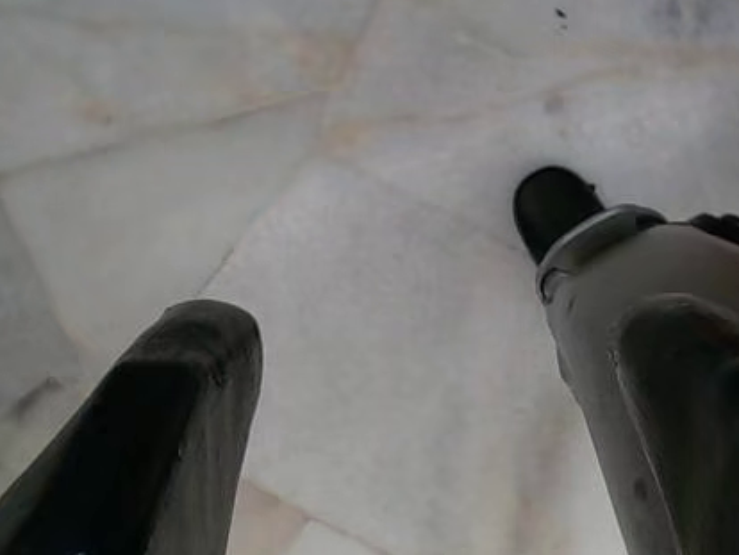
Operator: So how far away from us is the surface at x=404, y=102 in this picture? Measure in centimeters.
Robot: 61.5 cm
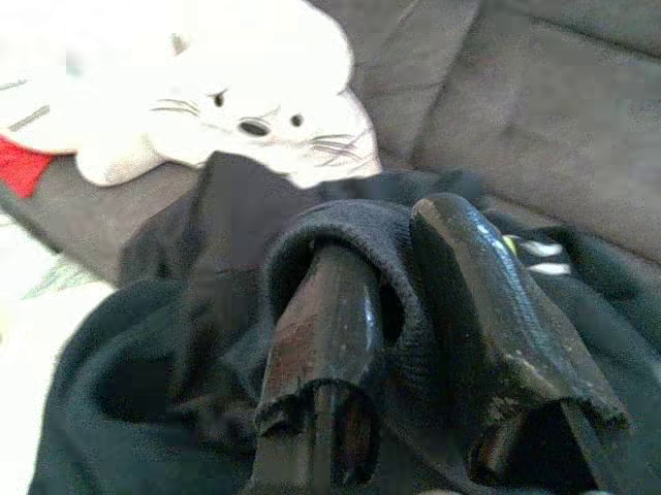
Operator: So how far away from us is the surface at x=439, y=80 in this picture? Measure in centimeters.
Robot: 82.5 cm
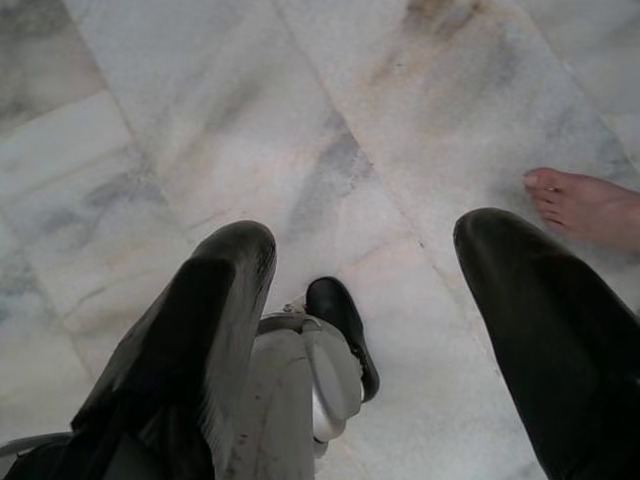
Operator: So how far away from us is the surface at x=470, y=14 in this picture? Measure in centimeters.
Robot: 63.7 cm
